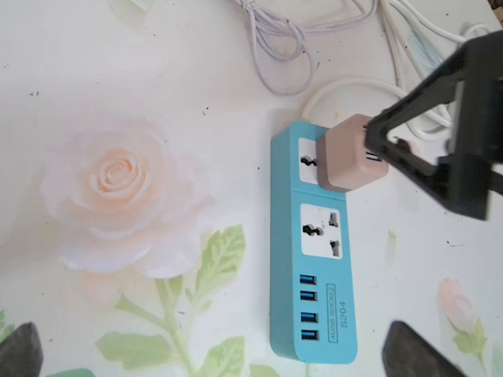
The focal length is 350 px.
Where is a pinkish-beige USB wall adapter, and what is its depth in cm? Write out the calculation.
Position in the image: (350, 166)
Opposite edges: (335, 126), (358, 187)
Apparent size = √((358 - 335)² + (187 - 126)²) = 65 px
True size ≈ 4.4 cm
Depth = focal length · true size / apparent size = 350 · 4.4 / 65 = 23.7 cm
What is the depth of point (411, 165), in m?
0.171
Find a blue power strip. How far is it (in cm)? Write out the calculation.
Position in the image: (312, 311)
Opposite edges: (270, 242), (349, 242)
Apparent size = 349 - 270 = 79 px
True size ≈ 5.7 cm
Depth = focal length · true size / apparent size = 350 · 5.7 / 79 = 25.3 cm
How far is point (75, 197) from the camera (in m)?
0.236
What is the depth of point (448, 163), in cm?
14.8
